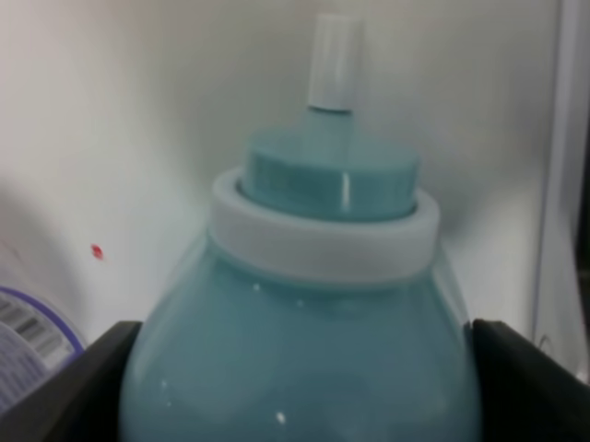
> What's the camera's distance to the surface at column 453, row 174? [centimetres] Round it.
15 centimetres from the camera.
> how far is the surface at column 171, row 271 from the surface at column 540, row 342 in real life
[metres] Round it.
roughly 0.11 metres
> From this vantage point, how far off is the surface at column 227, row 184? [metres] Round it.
The surface at column 227, row 184 sits about 0.16 metres away.
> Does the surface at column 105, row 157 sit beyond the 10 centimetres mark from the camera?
Yes
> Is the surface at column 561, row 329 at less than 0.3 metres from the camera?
Yes
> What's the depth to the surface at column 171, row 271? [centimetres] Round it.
It's roughly 18 centimetres from the lens.
